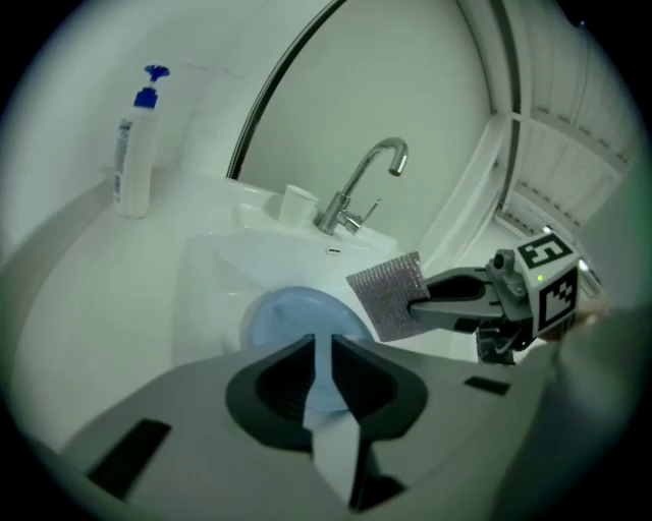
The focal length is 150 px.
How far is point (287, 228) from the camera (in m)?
0.297
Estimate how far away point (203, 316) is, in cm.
18.2
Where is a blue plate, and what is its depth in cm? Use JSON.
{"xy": [288, 313], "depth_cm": 28.5}
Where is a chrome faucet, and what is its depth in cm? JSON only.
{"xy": [336, 214], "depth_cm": 37.0}
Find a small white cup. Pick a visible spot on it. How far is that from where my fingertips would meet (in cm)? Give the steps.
Where the fingertips would meet: pixel (335, 331), depth ≈ 11.0 cm
Small white cup: pixel (300, 204), depth ≈ 27.5 cm
Forward = object depth − fingertip depth = 27.5 − 11.0 = 16.5 cm
Right of the fingertips ≈ -5.5 cm
Down from the fingertips ≈ -16.0 cm
Total distance = √(forward² + right² + down²) = √(16.5² + (-5.5)² + (-16.0)²) = 23.6 cm
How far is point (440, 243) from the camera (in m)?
1.241
